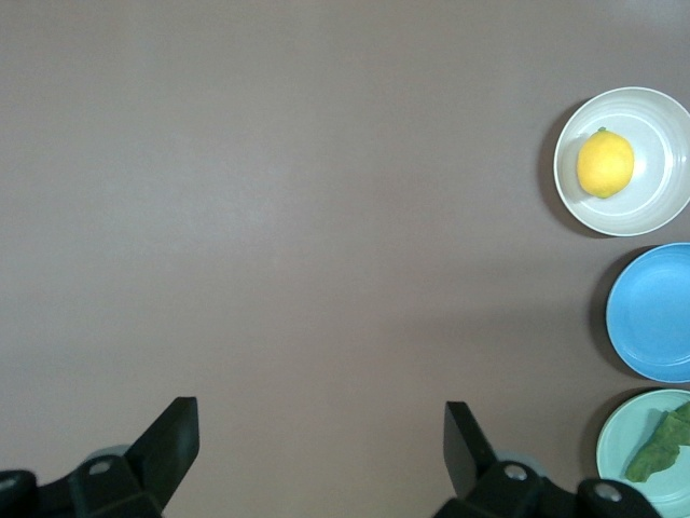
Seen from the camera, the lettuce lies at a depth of 0.598 m.
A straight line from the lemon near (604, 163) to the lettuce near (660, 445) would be 0.415 m long.
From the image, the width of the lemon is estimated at 0.068 m.
